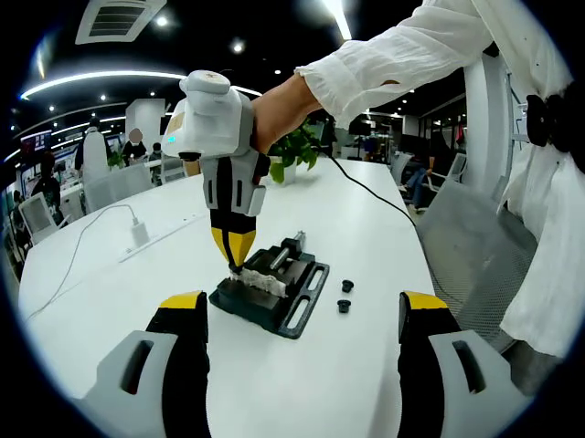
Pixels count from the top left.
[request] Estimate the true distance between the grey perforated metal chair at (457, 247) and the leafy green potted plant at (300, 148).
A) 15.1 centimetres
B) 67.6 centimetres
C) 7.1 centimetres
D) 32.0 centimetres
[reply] B)
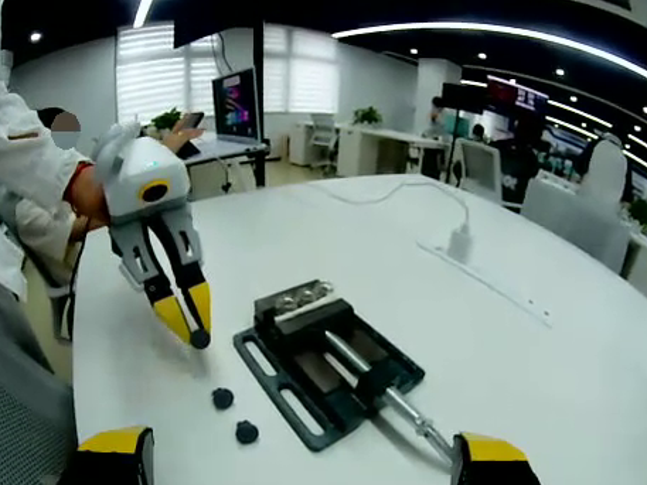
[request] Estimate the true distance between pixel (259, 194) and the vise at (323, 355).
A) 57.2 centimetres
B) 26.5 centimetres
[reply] A)
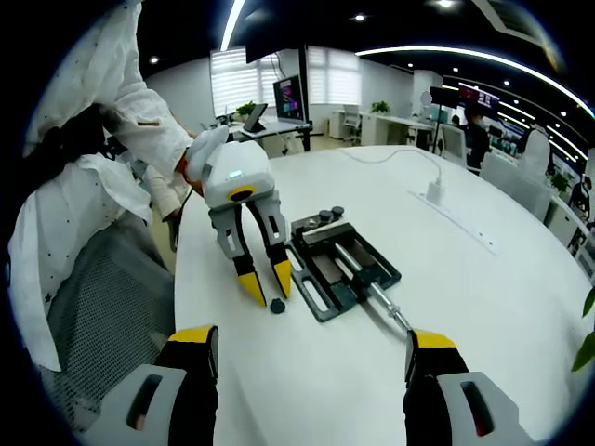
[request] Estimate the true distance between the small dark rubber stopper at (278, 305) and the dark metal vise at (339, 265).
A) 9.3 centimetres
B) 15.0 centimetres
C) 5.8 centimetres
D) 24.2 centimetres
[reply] A)
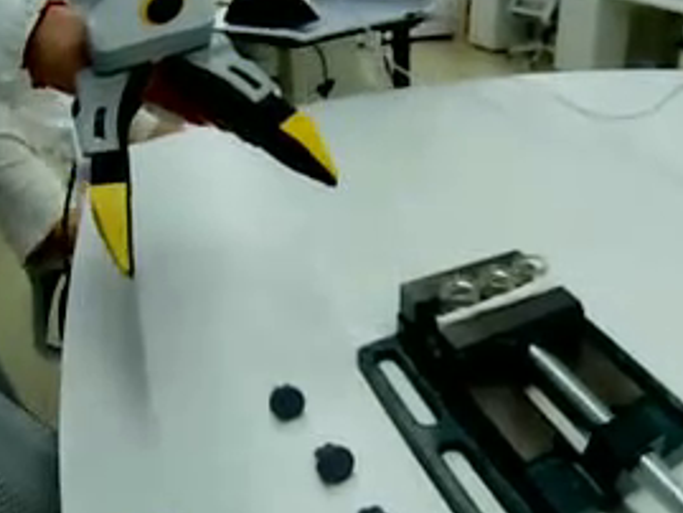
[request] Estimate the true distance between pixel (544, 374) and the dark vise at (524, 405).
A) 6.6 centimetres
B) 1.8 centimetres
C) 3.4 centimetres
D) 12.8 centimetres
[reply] B)
